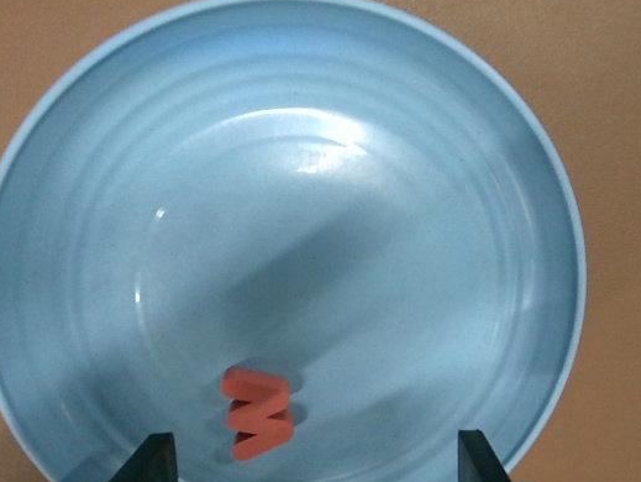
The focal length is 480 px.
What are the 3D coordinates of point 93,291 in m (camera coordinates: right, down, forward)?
(-0.078, 0.017, 0.168)

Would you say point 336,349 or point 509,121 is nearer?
point 509,121

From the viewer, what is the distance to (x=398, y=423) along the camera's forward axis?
0.185 meters

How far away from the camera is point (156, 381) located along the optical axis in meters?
0.177

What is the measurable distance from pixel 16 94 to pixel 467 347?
7.11 inches

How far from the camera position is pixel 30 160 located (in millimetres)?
144

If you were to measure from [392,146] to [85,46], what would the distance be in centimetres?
10.6

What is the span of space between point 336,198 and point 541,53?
3.62 inches

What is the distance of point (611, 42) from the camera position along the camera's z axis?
0.567ft

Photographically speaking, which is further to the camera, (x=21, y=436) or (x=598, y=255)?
(x=598, y=255)

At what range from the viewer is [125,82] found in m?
0.149

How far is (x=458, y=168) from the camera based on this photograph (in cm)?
16.8

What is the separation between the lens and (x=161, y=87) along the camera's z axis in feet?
0.508

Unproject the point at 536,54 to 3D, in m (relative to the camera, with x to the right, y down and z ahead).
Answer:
(0.079, -0.068, 0.172)

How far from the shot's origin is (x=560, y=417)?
0.196 m

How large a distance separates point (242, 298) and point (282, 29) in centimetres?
9.1

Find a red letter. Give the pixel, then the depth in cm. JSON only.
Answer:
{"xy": [258, 413], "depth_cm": 17.6}

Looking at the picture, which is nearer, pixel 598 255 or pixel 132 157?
pixel 132 157

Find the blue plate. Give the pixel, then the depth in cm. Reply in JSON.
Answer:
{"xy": [322, 187], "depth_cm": 17.0}
